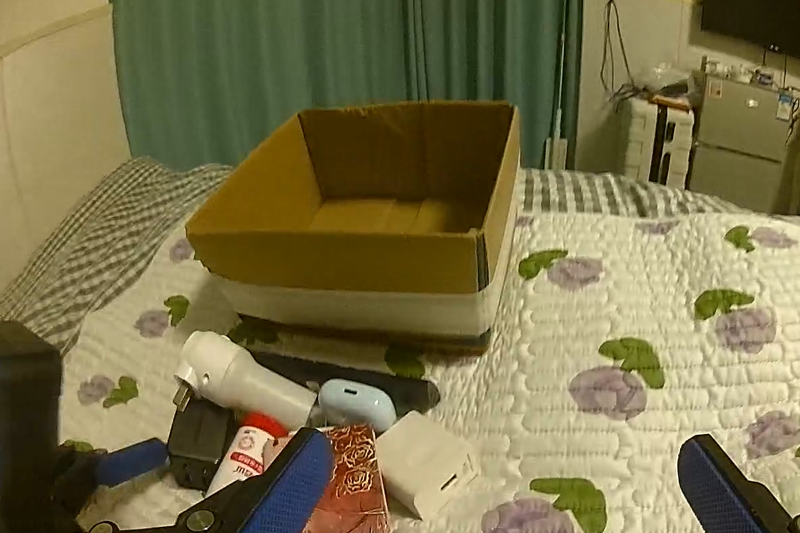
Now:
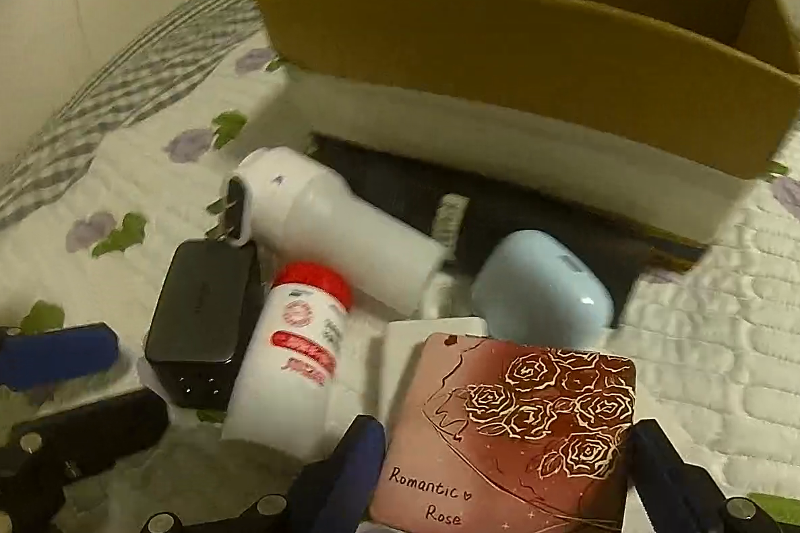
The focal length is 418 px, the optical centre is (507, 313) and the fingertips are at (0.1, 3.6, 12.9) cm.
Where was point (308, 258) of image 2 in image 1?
[246, 406]
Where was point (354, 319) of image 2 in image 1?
[277, 438]
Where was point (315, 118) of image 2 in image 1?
[236, 304]
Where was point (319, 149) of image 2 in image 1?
[242, 322]
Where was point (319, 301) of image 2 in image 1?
[258, 434]
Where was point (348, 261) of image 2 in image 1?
[265, 407]
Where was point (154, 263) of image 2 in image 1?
[151, 410]
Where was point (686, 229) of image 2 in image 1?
[460, 330]
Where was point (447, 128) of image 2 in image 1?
[310, 307]
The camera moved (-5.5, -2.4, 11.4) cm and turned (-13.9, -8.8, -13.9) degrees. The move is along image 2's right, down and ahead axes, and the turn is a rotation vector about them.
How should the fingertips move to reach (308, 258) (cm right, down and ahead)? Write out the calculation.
Same point in image 1: (246, 406)
Lens distortion: too large to triangulate
Depth by eye ~ 15.0 cm
Right of the camera ~ -7.8 cm
Down from the camera ~ -2.2 cm
Offset = (right, down, depth) - fingertips = (-7.8, -2.2, 15.0) - (0.1, 3.6, 12.9) = (-7.9, -5.8, 2.1) cm
Between the fingers? no
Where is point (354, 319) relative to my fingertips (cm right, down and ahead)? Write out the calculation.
Same point in image 1: (277, 438)
Lens distortion: too large to triangulate
Depth by eye ~ 16.5 cm
Right of the camera ~ -6.3 cm
Down from the camera ~ 0.2 cm
Offset = (right, down, depth) - fingertips = (-6.3, 0.2, 16.5) - (0.1, 3.6, 12.9) = (-6.4, -3.4, 3.6) cm
Between the fingers? no
